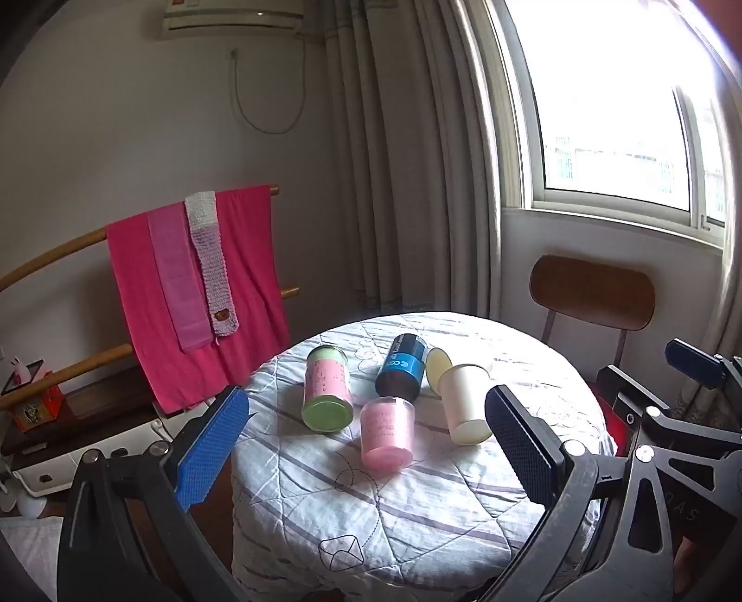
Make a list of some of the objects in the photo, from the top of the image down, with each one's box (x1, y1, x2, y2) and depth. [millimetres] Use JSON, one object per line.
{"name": "gray curtain", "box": [321, 0, 500, 319], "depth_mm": 1087}
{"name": "red towel", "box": [106, 186, 289, 414], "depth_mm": 953}
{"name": "dark blue bottle", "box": [375, 333, 427, 402], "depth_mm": 377}
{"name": "pink green can", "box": [302, 345, 353, 432], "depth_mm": 335}
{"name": "white paper cup", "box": [437, 364, 492, 445], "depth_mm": 318}
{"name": "pink cup", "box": [360, 397, 415, 474], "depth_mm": 286}

